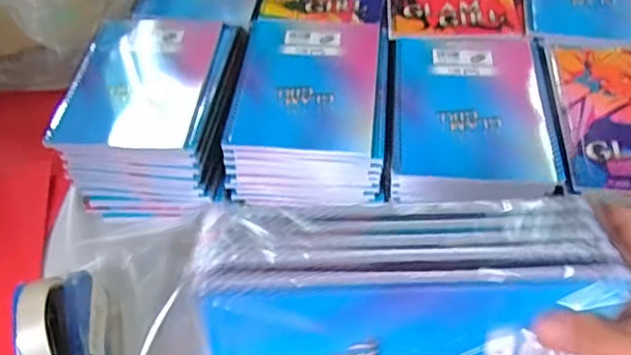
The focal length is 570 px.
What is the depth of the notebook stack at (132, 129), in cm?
64.3
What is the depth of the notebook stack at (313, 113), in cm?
62.9
